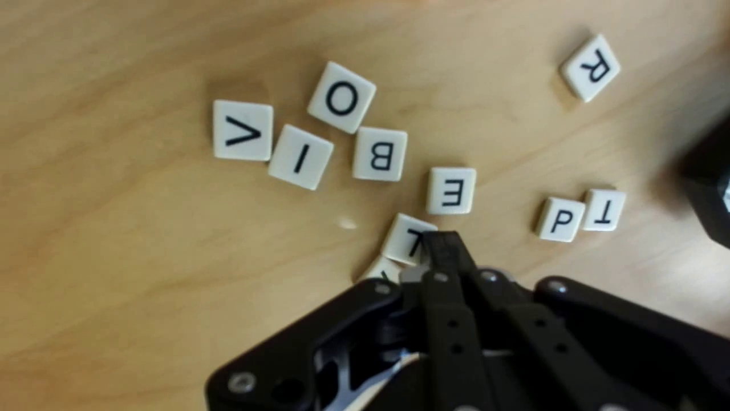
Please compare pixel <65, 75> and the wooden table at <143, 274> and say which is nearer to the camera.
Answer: Pixel <65, 75>.
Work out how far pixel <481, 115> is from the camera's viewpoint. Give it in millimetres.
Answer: 161 millimetres.
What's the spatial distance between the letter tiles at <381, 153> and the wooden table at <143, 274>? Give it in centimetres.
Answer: 9.6 centimetres.
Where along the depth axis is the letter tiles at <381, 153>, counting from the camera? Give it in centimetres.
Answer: 15.2 centimetres.
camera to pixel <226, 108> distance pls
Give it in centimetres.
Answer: 13.3 centimetres.
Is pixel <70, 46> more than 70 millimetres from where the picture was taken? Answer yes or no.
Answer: Yes.
